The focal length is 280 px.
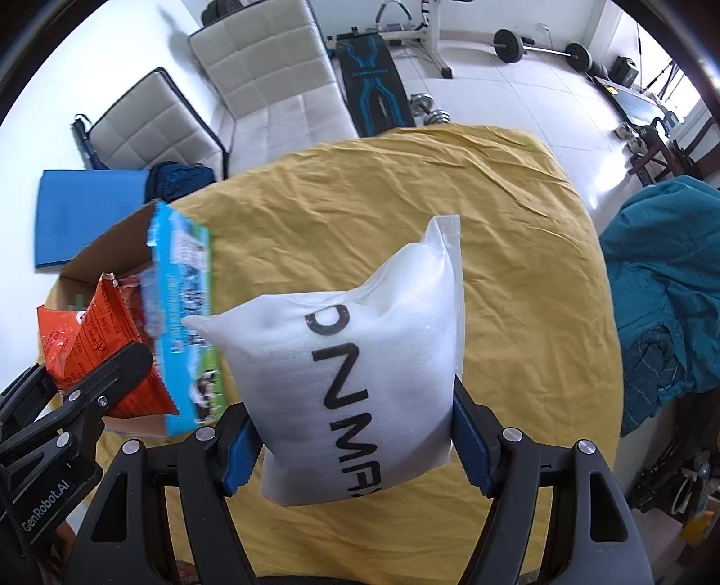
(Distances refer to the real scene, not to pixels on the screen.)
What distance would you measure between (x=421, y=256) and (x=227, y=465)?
93 millimetres

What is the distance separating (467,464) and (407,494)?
0.25 m

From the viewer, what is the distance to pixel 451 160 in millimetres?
311

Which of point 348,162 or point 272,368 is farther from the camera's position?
point 348,162

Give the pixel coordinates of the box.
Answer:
(180, 315)

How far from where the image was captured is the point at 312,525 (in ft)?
0.89

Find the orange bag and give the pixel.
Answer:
(90, 333)

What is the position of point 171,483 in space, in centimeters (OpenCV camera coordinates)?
(-5.9, 5.6, 5.9)

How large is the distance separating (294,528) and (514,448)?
1.170 ft

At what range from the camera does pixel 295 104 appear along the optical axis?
0.78 meters

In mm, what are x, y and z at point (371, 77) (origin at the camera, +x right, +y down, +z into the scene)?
(72, -1205, 1083)

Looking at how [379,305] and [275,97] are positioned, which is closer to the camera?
[379,305]

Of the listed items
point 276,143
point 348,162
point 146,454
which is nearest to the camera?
point 146,454

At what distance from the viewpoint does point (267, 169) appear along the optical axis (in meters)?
0.34

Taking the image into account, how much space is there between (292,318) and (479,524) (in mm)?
355

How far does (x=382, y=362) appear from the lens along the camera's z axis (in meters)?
0.08

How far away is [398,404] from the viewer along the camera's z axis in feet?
0.28

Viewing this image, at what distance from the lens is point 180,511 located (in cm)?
29.6

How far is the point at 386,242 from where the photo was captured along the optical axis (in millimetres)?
309
